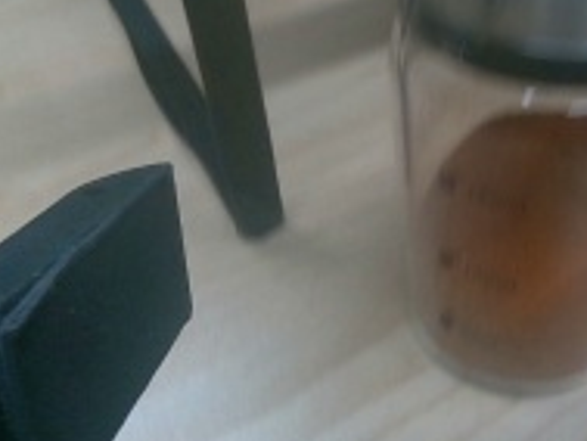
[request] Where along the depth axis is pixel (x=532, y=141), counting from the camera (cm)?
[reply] 13.8 centimeters.
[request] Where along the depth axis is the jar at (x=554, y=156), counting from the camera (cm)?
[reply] 13.8 centimeters.
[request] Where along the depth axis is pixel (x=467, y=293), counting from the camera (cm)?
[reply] 17.6 centimeters.
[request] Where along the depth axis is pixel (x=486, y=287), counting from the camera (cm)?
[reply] 17.0 centimeters.
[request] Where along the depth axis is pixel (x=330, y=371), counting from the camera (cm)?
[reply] 21.1 centimeters.
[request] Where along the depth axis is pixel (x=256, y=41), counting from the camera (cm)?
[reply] 34.4 centimeters.
